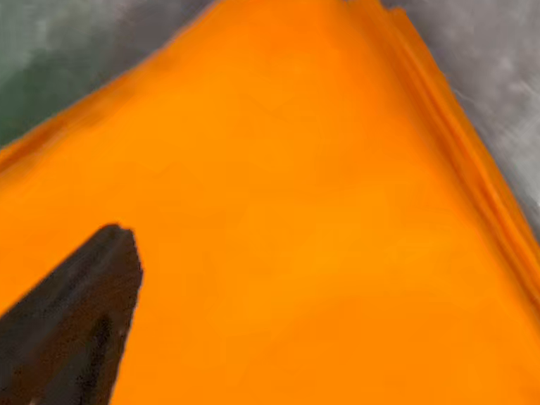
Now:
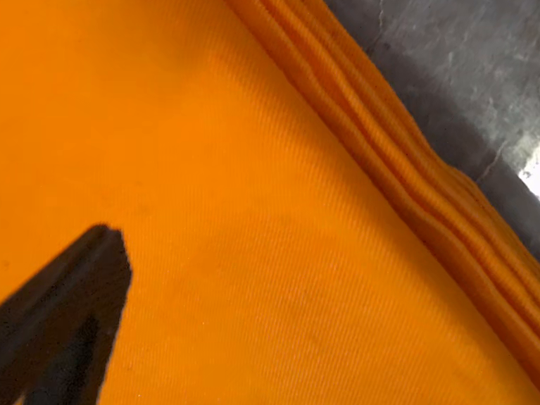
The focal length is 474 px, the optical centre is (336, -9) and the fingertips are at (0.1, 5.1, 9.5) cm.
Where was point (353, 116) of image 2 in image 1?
[492, 207]
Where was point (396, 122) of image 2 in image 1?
[517, 216]
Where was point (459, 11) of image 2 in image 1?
out of view
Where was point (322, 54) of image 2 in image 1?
[468, 152]
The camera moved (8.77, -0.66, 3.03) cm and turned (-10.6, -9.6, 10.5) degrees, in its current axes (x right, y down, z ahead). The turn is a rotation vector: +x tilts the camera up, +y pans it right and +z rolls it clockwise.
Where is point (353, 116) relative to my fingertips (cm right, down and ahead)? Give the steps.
Match in image 1: (492, 207)
Lens distortion: small
Corrected for the turn = (492, 207) rotated by (10.6, 9.6, -10.5) degrees = (604, 82)
Disparity in x = 604 - 353 = 251 px
Pixels from centre = 604 - 336 = 268 px
Depth = (focal length · move right - pixels from centre · move ahead) / disparity = (474 · 8.77 - 268 · 3.03) / 251 = (4156.98 - 812.04) / 251 = 3344.94 / 251 = 13.3 cm
Right of the camera ≈ 0.5 cm
Down from the camera ≈ 3.3 cm
From the fingertips = (right, down, depth) - fingertips = (0.5, 3.3, 13.3) - (0.1, 5.1, 9.5) = (0.4, -1.8, 3.8) cm
Would closing now pinch that exact spot? no
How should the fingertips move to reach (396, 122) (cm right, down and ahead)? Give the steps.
Match in image 1: (517, 216)
Lens distortion: small
Corrected for the turn = (517, 216) rotated by (10.6, 9.6, -10.5) degrees = (632, 87)
Disparity in x = 632 - 396 = 236 px
Pixels from centre = 632 - 336 = 296 px
Depth = (focal length · move right - pixels from centre · move ahead) / disparity = (474 · 8.77 - 296 · 3.03) / 236 = (4156.98 - 896.88) / 236 = 3260.1 / 236 = 13.8 cm
Right of the camera ≈ 1.8 cm
Down from the camera ≈ 3.5 cm
From the fingertips = (right, down, depth) - fingertips = (1.8, 3.5, 13.8) - (0.1, 5.1, 9.5) = (1.7, -1.6, 4.3) cm
Would closing now pinch that exact spot? no
